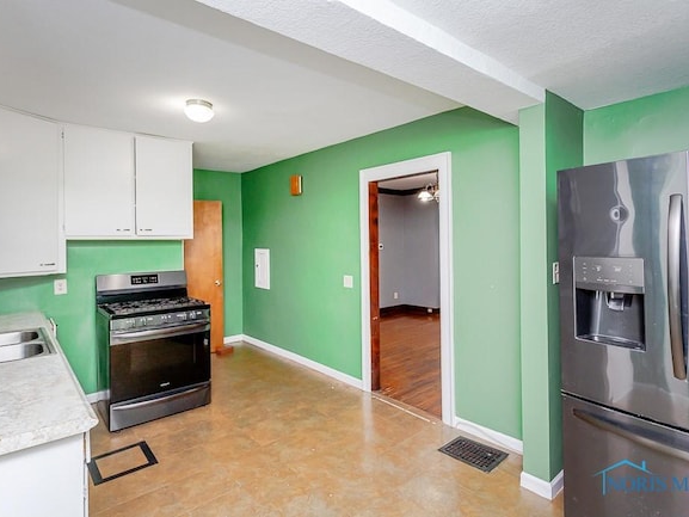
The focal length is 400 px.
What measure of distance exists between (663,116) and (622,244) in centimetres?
104

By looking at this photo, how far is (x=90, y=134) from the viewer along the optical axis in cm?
337

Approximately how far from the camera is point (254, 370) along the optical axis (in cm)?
444

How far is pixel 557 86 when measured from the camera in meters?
2.19

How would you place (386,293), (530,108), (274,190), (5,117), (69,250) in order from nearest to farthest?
(530,108)
(5,117)
(69,250)
(274,190)
(386,293)

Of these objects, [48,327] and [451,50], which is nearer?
[451,50]

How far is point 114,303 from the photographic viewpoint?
362cm

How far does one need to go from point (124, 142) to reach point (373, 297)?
8.67 ft

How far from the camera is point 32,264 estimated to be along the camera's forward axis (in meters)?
3.02

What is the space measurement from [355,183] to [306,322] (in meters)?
1.72

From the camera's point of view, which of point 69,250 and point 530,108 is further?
point 69,250

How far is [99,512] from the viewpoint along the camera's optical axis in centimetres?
214

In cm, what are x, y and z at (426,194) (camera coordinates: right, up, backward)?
(132, 103, -637)

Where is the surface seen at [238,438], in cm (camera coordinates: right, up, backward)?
(-79, -133, -294)

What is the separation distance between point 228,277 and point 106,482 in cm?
335

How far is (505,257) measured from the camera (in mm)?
2753

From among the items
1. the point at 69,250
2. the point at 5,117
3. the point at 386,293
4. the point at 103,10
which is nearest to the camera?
the point at 103,10

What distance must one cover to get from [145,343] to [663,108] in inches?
152

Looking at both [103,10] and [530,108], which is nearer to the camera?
[103,10]

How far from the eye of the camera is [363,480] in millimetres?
2413

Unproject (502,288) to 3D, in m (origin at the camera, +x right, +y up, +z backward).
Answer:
(1.10, -0.21, -2.78)

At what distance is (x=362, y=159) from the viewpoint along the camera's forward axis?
3.77 m

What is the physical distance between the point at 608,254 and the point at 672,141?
95 centimetres
